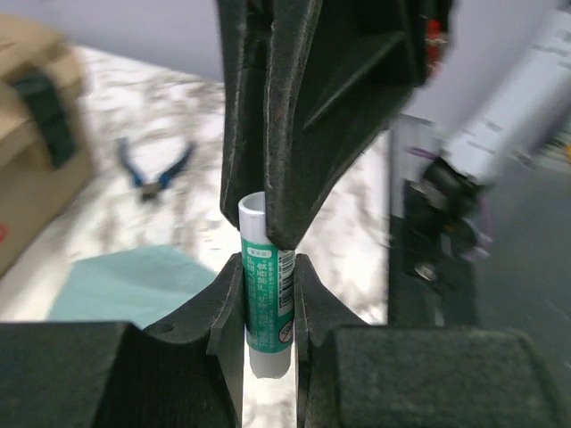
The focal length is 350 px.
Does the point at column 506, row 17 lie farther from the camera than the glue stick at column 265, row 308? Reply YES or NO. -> YES.
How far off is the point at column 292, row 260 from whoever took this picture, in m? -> Roughly 0.126 m.
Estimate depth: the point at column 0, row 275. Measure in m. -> Somewhere near 0.417 m.
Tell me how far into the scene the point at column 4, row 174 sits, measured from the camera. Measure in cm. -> 36.0 cm from the camera.
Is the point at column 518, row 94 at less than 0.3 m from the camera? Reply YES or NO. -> NO.
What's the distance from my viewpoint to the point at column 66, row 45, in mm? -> The point at column 66, row 45 sits about 393 mm away.
